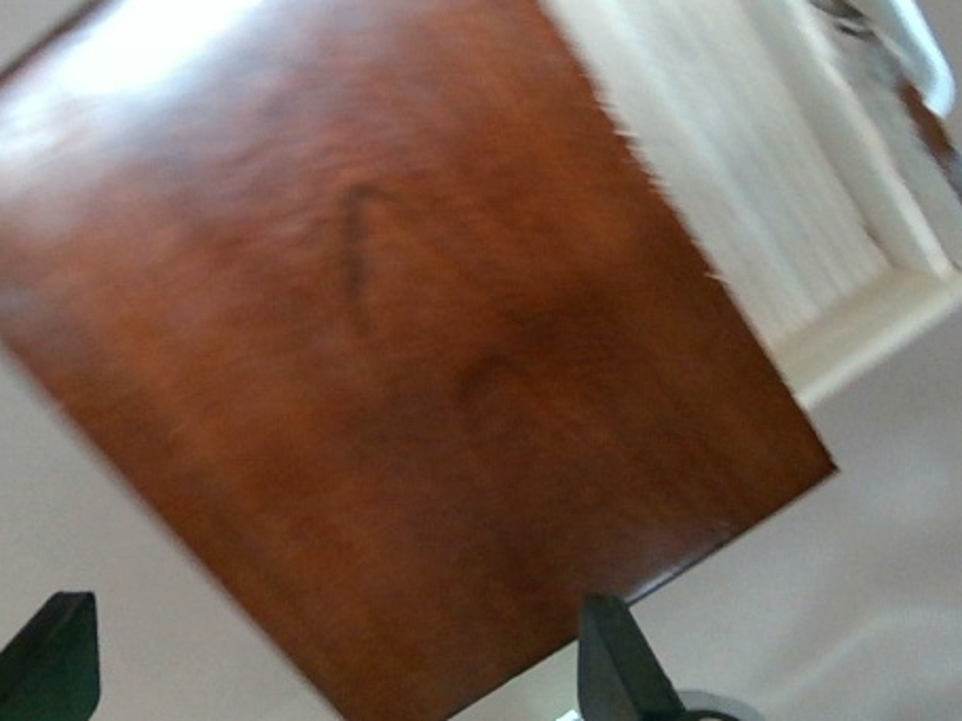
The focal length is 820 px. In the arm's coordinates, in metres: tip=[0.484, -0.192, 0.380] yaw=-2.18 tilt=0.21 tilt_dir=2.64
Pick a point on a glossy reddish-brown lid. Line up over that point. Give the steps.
Glossy reddish-brown lid: at (343, 297)
Spot straight below the gripper: (355, 329)
Gap right in the image ~ -0.005 m
Gap up in the image ~ 0.014 m
Image right, in the arm's axes = (cos(yaw), sin(yaw)) = (cos(-2.18), sin(-2.18)) = (-0.572, -0.820)
Image up, in the arm's axes = (-sin(yaw), cos(yaw)) = (0.820, -0.572)
Move = gap right * image right + gap up * image up = -0.005 * (-0.572, -0.820) + 0.014 * (0.820, -0.572) = (0.014, -0.004) m
New position = tip + move = (0.484, -0.192) + (0.014, -0.004) = (0.498, -0.196) m
Length of the move = sqrt(0.014**2 + (-0.004)**2) = 0.015 m
Lined up before the move (within 0.02 m)? 0.015 < 0.02, so yes
